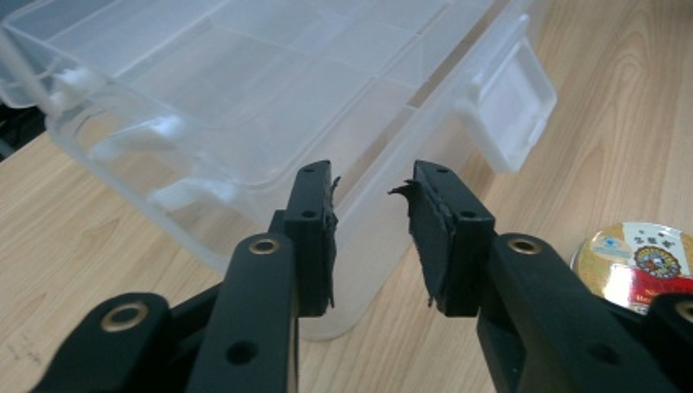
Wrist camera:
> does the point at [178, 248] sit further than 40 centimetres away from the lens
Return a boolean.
False
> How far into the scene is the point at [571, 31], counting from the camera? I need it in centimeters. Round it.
About 33 centimetres.
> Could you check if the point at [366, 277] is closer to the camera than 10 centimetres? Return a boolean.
False
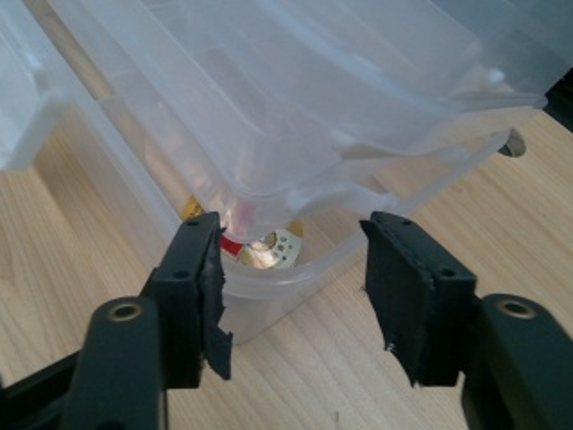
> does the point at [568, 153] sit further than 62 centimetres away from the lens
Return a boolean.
False
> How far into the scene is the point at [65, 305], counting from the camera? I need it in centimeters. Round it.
About 19 centimetres.
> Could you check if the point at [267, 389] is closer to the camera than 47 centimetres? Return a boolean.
True
